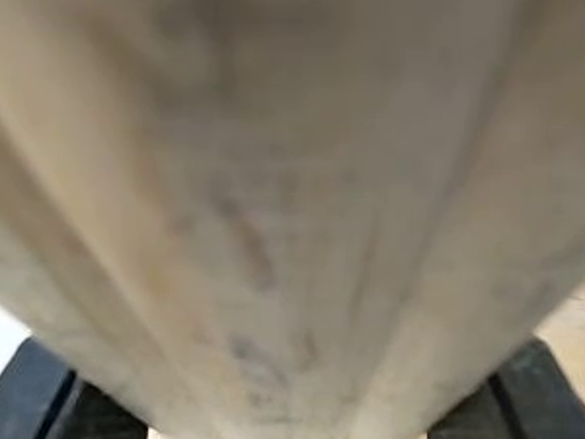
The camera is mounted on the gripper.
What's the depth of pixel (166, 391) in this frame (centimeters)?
That's 6.6 cm.
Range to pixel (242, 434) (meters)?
It's about 0.074 m away.
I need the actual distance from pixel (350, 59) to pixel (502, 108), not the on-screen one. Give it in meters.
My estimate is 0.010 m.
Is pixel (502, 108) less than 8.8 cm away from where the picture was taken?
yes
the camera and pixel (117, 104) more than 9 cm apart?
no
